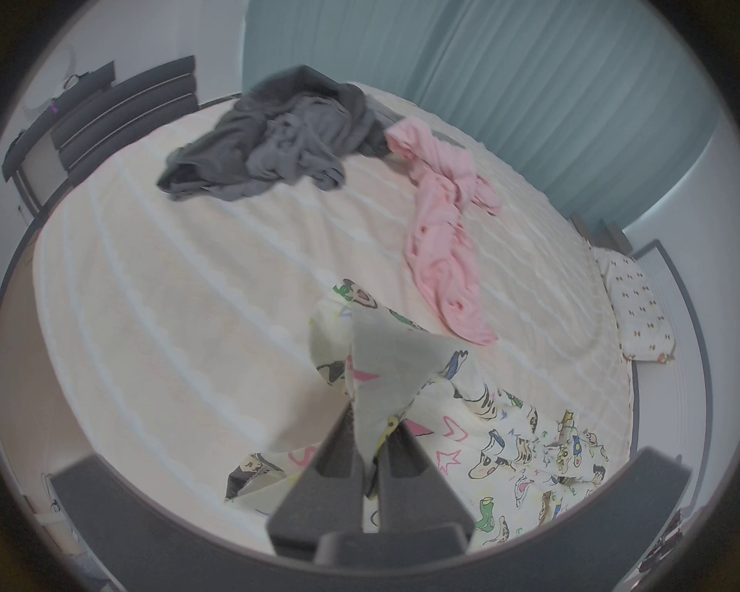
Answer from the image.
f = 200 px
The camera depth at the surface at <382, 149> is 331mm.
The depth of the surface at <397, 240> is 255mm.
Between the surface at <530, 258> and the surface at <308, 255>, the more distant from the lens is the surface at <530, 258>.
